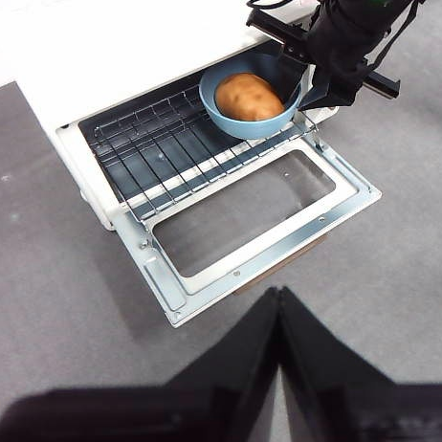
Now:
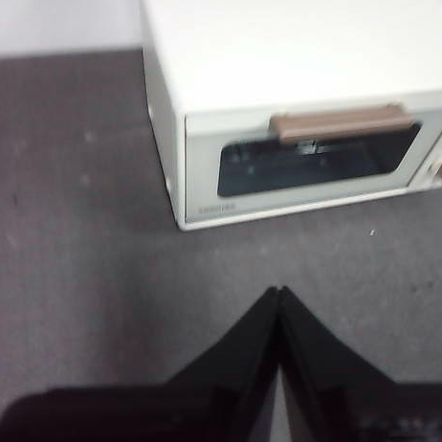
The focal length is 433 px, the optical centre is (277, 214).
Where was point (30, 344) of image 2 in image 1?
[12, 370]
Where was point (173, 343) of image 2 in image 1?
[135, 327]
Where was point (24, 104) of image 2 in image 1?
out of view
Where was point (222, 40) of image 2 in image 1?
[72, 53]
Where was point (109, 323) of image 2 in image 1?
[74, 330]
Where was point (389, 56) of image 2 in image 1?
[229, 15]
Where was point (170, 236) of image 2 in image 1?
[106, 239]
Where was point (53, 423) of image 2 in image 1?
on the gripper
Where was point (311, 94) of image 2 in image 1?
[163, 74]
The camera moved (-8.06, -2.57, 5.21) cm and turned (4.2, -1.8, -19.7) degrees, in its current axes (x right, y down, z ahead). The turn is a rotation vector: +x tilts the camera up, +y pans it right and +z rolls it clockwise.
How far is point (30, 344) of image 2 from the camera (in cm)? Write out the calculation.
Match in image 1: (12, 370)
Lens distortion: small
Without the rotation = (12, 370) rotated by (-4.2, 1.8, 19.7) degrees = (-17, 305)
Parallax in x = -17 - 30 = -47 px
Pixels from centre = -17 - 277 = -294 px
Depth = (focal length * move right - pixels from centre * move ahead) / parallax = (433 * (-8.06) - (-294) * 5.21) / (-47) = (-3489.98 - (-1531.74)) / (-47) = -1958.24 / (-47) = 41.7 cm
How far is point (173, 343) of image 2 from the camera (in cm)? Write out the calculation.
Match in image 1: (135, 327)
Lens distortion: small
Without the rotation = (135, 327) rotated by (-4.2, 1.8, 19.7) degrees = (112, 306)
Parallax in x = 112 - 173 = -61 px
Pixels from centre = 112 - 277 = -165 px
Depth = (focal length * move right - pixels from centre * move ahead) / parallax = (433 * (-8.06) - (-165) * 5.21) / (-61) = (-3489.98 - (-859.65)) / (-61) = -2630.33 / (-61) = 43.1 cm
